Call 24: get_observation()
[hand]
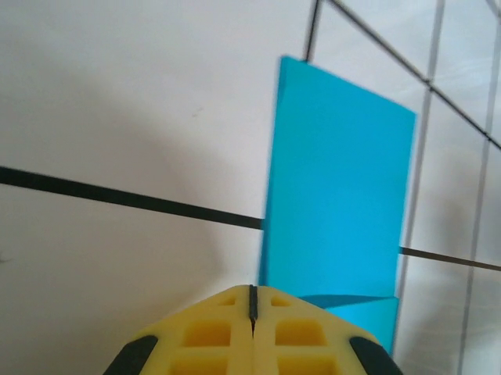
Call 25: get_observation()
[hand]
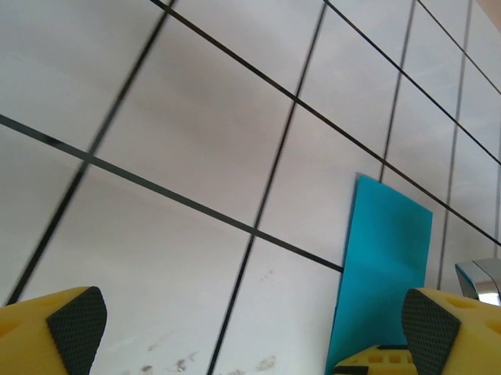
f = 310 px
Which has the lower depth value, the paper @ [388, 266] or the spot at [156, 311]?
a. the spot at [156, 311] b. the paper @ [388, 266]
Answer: a
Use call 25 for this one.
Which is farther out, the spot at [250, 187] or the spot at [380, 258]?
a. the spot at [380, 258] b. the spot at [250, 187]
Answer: a
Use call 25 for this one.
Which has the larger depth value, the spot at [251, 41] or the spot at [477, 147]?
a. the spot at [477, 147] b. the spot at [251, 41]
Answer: a
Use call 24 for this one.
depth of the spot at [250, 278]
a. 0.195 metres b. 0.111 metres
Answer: b
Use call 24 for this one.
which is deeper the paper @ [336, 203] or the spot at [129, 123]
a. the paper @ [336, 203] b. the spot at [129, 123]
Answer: a
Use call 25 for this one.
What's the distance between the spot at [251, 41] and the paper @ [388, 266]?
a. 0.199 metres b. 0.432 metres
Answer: a
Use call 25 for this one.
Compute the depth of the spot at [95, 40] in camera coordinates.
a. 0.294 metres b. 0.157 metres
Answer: b
